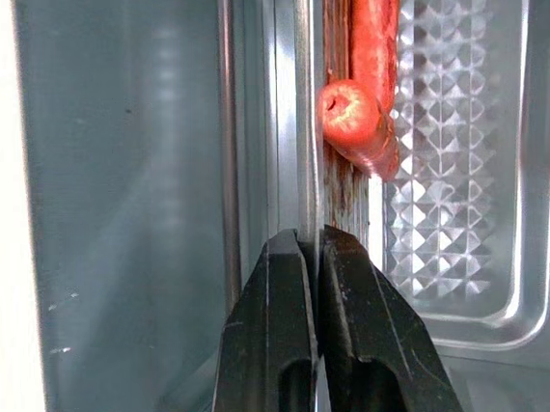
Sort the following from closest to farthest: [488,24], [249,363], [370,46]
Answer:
1. [249,363]
2. [370,46]
3. [488,24]

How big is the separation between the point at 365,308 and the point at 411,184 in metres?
0.212

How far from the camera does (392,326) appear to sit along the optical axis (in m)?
0.062

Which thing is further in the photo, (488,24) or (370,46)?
(488,24)

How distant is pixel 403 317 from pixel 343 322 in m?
0.010

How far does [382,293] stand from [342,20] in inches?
3.13

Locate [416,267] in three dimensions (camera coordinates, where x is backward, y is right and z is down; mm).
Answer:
(-237, 88, 39)

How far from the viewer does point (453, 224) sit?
0.230 meters

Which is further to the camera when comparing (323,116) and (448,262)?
(448,262)

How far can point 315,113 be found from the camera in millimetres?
83

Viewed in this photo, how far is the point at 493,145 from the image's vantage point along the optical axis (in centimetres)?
22.1

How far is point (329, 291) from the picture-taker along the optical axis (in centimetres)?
7.0

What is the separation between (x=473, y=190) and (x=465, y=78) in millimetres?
66

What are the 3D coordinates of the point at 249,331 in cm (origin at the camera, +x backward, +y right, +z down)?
(-6.1, -0.4, 2.0)

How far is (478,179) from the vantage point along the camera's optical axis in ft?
0.740

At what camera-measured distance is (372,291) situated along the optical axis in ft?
0.222

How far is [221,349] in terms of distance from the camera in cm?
5.9

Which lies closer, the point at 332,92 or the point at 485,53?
the point at 332,92

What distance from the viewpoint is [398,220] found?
265 mm

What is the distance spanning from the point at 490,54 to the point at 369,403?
0.223 m

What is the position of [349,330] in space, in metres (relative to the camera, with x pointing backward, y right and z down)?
(-0.061, 0.012, 0.020)

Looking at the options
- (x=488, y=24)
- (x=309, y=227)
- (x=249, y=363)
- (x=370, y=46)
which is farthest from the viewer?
(x=488, y=24)
